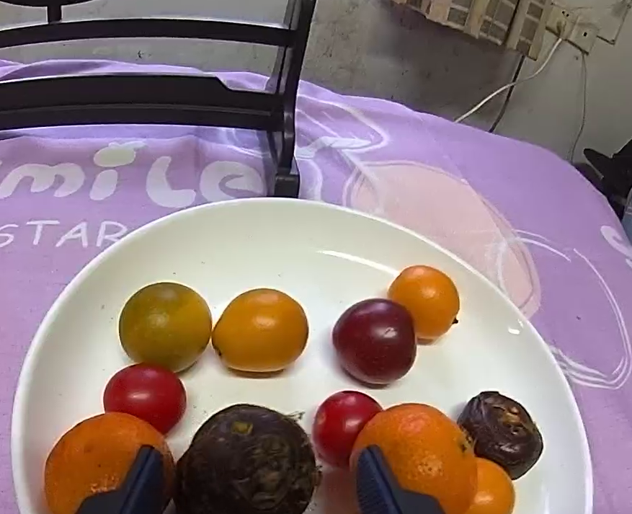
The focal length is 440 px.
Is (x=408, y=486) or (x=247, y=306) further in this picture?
(x=247, y=306)

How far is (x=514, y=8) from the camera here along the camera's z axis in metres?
0.718

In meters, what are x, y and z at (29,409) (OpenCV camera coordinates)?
(-0.099, 0.050, 0.123)

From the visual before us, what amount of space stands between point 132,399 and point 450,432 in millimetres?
109

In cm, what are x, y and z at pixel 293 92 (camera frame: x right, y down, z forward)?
(-1.3, -11.8, 30.1)

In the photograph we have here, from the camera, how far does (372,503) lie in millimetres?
97

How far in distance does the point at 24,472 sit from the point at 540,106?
1.243 metres

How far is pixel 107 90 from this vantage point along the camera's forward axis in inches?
11.29

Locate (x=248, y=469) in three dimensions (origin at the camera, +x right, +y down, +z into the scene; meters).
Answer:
(-0.018, 0.059, 0.112)

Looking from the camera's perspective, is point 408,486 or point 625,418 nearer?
point 408,486

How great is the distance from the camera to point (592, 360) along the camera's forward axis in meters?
0.267

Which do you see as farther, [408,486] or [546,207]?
[546,207]

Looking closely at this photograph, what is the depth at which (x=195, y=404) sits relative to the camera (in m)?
0.172

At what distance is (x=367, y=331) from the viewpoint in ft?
0.619

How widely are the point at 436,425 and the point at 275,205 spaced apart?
6.16 inches

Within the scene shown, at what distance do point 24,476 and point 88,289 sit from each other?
8.8cm

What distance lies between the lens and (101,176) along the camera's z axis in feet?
0.894

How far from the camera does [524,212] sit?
0.378 m

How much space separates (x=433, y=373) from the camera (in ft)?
0.721

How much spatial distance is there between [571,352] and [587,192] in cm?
31.2

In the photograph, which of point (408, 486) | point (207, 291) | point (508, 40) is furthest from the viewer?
point (508, 40)

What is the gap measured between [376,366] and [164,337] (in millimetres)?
92

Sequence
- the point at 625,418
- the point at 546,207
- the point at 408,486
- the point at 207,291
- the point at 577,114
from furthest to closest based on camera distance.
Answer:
1. the point at 577,114
2. the point at 546,207
3. the point at 625,418
4. the point at 207,291
5. the point at 408,486
